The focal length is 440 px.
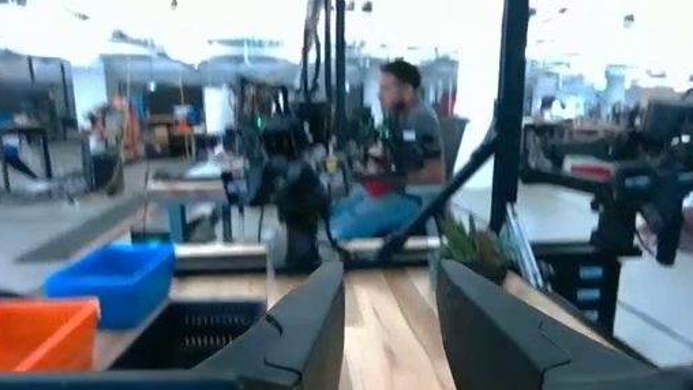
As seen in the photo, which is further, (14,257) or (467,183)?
(14,257)

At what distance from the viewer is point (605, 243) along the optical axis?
845 millimetres

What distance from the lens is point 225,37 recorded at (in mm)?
4276

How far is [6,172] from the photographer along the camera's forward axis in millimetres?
4683

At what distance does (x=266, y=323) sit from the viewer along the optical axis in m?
0.070

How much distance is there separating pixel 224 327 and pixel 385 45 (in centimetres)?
382.3

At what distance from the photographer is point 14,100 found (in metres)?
4.461

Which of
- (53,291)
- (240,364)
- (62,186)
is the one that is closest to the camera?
(240,364)

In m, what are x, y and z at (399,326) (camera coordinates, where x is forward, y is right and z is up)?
(0.571, 0.069, -0.172)

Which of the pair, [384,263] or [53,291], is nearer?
[53,291]

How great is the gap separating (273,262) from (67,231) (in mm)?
3935

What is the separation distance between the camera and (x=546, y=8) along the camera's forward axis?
3847 mm

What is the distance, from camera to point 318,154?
663mm

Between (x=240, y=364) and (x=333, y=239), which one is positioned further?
(x=333, y=239)

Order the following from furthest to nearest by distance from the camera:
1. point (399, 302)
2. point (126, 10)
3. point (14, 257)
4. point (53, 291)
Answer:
point (126, 10)
point (14, 257)
point (399, 302)
point (53, 291)

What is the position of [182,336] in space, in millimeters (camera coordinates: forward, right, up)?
(520, -194, -167)

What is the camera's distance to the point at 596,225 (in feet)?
2.884

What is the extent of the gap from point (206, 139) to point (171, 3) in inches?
51.19

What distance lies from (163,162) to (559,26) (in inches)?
157.75

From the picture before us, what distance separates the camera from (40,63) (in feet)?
14.440

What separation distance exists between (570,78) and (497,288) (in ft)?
14.768

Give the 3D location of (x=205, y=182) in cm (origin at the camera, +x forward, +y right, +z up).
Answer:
(196.9, -62.3, 5.7)

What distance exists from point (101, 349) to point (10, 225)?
4.548 m
